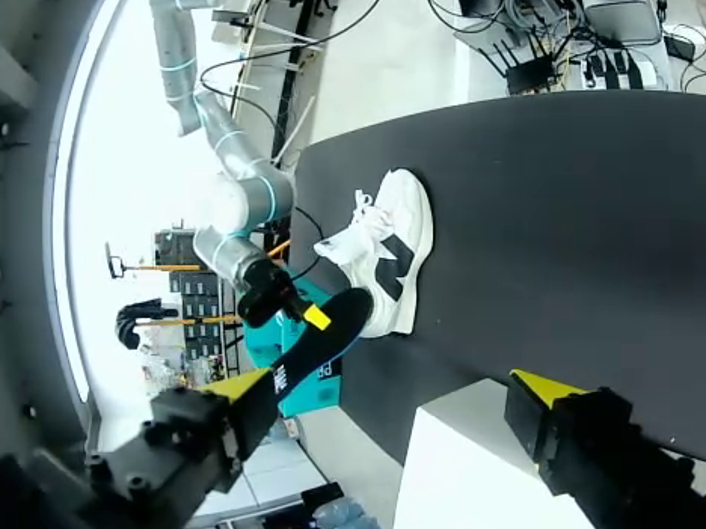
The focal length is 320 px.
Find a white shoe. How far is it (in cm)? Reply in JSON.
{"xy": [383, 232], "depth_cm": 49.7}
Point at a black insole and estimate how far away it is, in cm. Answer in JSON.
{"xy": [302, 363], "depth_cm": 45.7}
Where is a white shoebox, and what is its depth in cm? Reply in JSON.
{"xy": [478, 520], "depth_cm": 25.4}
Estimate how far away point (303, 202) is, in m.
0.92
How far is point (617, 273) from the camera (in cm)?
28.6
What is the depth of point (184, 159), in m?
2.65
